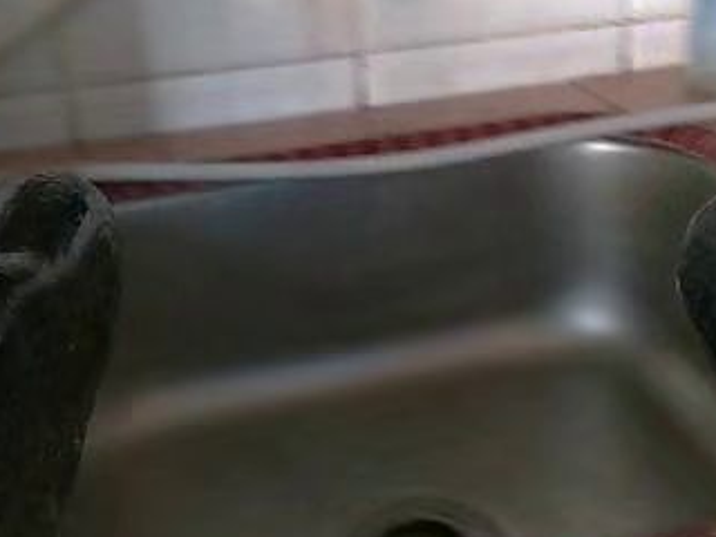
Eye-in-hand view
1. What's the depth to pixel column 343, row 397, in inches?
21.9
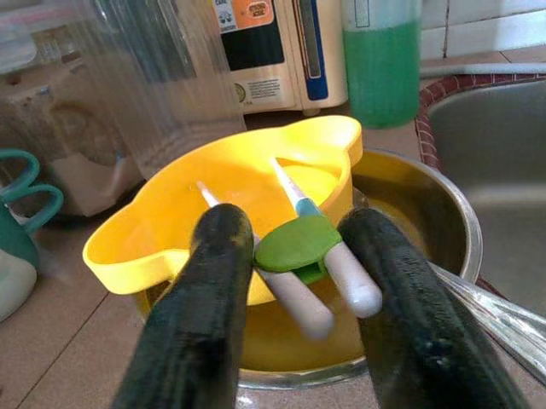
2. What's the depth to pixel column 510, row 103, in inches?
13.5
